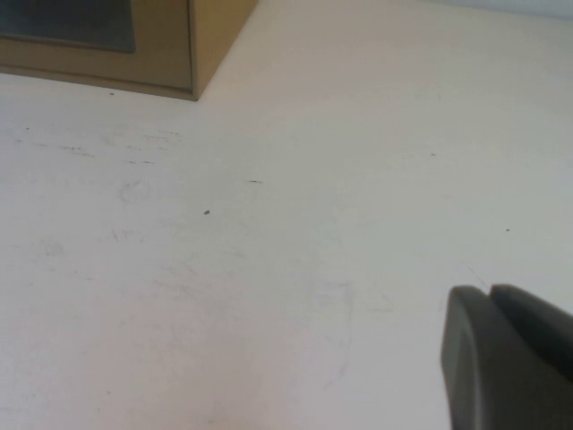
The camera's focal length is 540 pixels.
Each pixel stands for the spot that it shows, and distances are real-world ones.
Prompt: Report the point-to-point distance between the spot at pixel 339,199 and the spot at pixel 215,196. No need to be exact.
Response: 3 in.

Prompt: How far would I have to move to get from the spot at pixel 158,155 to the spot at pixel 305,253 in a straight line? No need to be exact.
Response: 6 in.

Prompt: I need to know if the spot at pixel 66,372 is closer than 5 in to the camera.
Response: No.

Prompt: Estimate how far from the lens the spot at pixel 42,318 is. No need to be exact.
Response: 11 in.

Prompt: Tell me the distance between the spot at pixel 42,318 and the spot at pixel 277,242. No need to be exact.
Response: 5 in.

